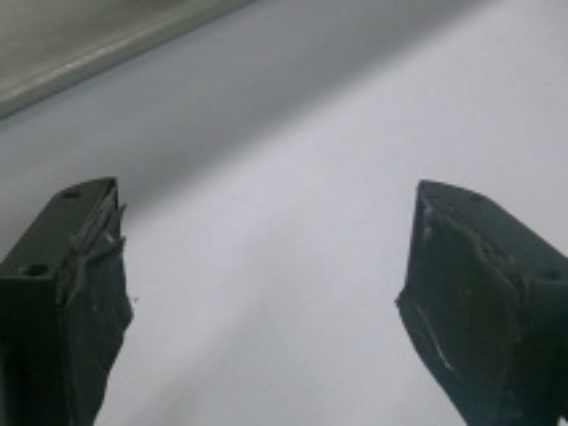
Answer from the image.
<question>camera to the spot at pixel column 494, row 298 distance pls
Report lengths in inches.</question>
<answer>3.3 inches</answer>
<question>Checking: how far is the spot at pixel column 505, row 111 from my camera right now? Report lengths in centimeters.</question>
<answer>23.5 centimeters</answer>
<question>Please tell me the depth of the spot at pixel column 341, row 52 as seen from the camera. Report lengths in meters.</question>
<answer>0.238 meters</answer>
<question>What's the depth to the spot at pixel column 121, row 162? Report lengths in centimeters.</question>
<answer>18.2 centimeters</answer>
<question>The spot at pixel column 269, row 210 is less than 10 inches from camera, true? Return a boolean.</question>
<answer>true</answer>
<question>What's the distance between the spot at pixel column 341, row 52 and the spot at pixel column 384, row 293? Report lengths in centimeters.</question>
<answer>11.0 centimeters</answer>
